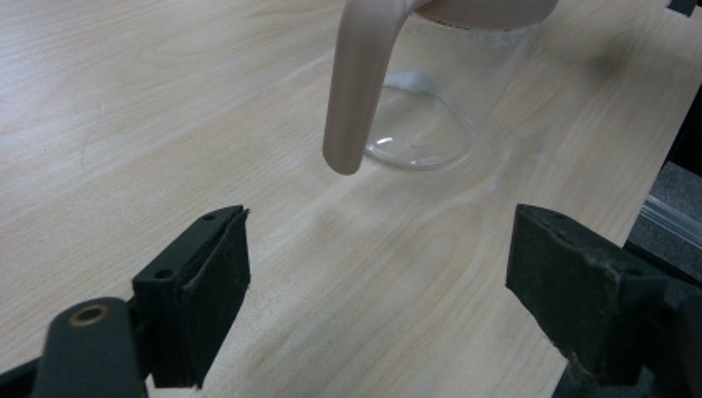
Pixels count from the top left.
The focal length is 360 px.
1. Find the distance between the beige handle at (360, 82) and the camera.
4 inches.
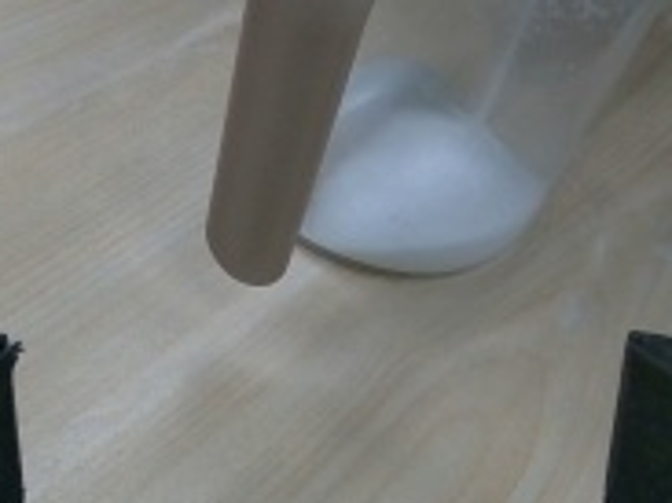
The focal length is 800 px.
2. Find the distance between pixel (530, 321) and the camera.
7 inches.
